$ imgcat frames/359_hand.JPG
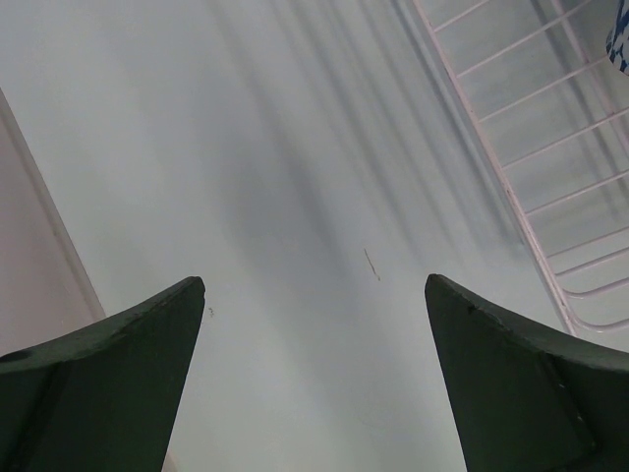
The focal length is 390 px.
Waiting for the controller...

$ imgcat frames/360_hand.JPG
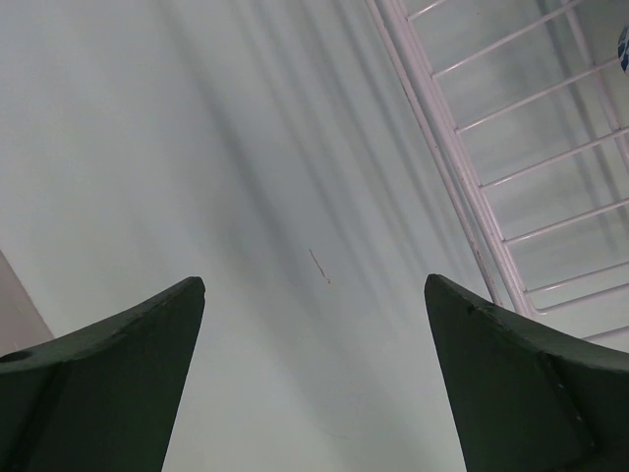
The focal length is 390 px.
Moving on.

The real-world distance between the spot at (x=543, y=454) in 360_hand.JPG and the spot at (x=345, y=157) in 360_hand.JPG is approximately 0.16 metres.
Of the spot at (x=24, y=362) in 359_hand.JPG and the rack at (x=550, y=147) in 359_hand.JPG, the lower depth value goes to the spot at (x=24, y=362) in 359_hand.JPG.
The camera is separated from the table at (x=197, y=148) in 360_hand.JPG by 0.23 metres.
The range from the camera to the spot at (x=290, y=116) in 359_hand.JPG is 0.26 metres.
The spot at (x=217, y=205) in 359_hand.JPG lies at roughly 0.29 metres from the camera.
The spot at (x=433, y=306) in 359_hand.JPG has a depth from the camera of 0.14 metres.
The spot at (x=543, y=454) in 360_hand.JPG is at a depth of 0.08 metres.
